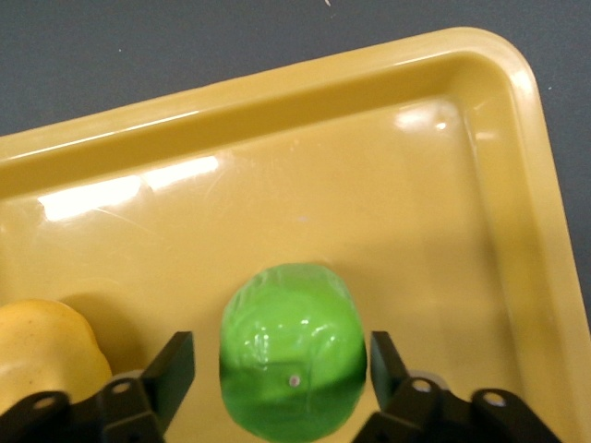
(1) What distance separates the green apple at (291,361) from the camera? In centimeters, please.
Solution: 12.9 centimeters from the camera.
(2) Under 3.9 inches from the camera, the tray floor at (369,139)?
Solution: no
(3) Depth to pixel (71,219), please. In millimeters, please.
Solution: The camera is 204 millimeters from pixel (71,219).
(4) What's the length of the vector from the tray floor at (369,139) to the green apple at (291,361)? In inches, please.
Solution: Straight line: 5.1 inches.
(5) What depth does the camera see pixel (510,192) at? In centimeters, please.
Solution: 18.7 centimeters.
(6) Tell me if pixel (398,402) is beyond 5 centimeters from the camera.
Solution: yes
